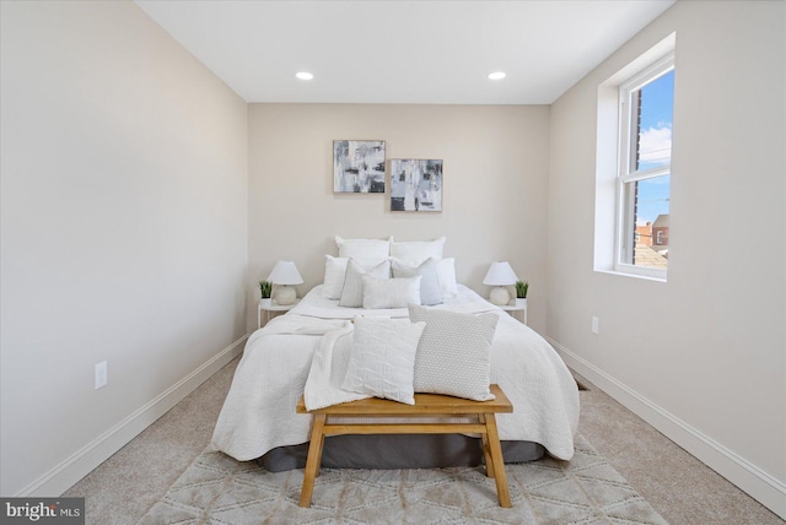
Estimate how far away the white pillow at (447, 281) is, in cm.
333.2
